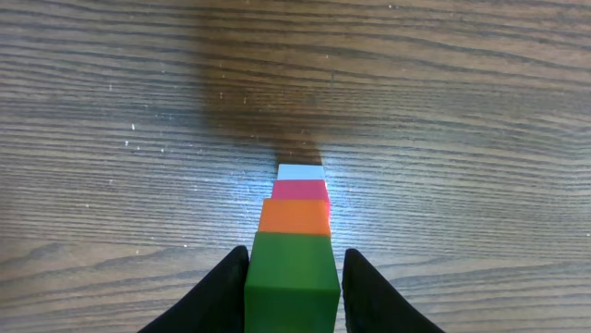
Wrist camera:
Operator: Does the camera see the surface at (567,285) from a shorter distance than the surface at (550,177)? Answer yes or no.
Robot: no
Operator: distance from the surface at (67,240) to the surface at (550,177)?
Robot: distance from the surface at (67,240) to the surface at (550,177) is roughly 12.2 inches
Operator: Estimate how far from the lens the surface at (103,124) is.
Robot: Measured from the camera, the surface at (103,124) is 6.8 inches away.
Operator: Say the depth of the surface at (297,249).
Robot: The distance from the camera to the surface at (297,249) comes out to 3.6 inches.
